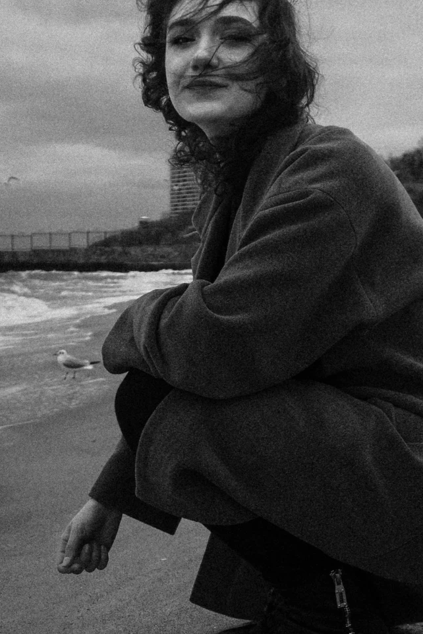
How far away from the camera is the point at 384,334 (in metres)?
1.57

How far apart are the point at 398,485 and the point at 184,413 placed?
355 millimetres

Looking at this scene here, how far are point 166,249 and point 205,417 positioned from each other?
265 feet

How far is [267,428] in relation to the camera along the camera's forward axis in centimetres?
146

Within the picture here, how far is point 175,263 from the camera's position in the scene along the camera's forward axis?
67.8m

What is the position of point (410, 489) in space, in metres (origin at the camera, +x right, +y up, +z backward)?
(0.31, -0.27, -1.44)

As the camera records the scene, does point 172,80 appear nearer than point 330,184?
No

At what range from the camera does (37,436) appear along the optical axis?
424 centimetres

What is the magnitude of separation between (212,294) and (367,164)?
339mm

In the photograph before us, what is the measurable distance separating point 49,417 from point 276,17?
127 inches

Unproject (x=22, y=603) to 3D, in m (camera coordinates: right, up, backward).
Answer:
(-0.46, -0.70, -2.18)

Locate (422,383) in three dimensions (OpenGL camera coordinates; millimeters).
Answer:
(340, -113, -1556)

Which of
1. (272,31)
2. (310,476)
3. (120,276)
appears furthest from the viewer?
(120,276)

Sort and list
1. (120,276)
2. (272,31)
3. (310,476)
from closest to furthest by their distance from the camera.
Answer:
(310,476) → (272,31) → (120,276)

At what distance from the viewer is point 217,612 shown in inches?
72.8

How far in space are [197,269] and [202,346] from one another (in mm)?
358

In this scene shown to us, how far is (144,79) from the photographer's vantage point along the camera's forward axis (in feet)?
7.05

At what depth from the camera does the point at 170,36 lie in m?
1.86

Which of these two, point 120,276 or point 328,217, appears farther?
point 120,276

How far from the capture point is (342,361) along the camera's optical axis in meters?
1.55

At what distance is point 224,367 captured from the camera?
1.46 metres

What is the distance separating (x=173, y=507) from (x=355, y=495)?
300mm
